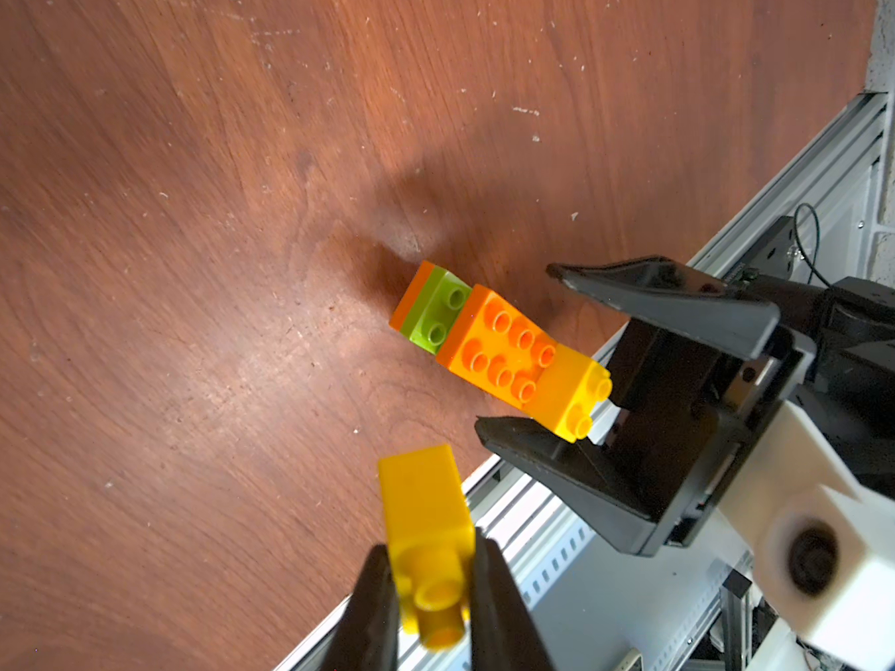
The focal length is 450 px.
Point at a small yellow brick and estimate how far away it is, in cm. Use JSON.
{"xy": [421, 497], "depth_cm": 7.7}
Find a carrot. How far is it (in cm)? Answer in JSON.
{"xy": [496, 350], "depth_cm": 17.6}
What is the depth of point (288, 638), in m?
0.244
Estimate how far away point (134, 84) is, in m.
0.148
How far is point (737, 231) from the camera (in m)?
0.393
